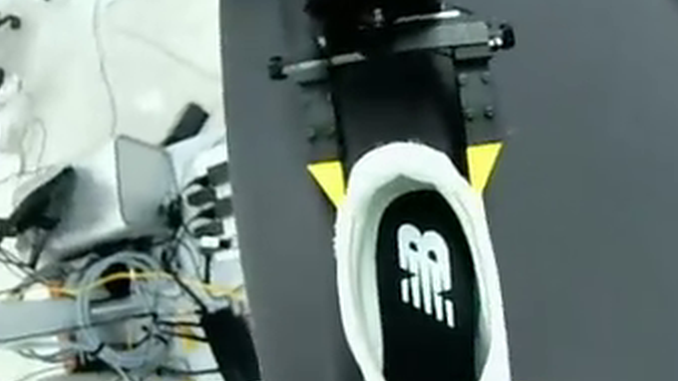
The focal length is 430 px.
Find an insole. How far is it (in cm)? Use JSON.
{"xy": [428, 297], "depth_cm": 24.2}
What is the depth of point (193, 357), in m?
1.00
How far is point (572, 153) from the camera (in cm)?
26.6
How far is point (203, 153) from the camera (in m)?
1.00
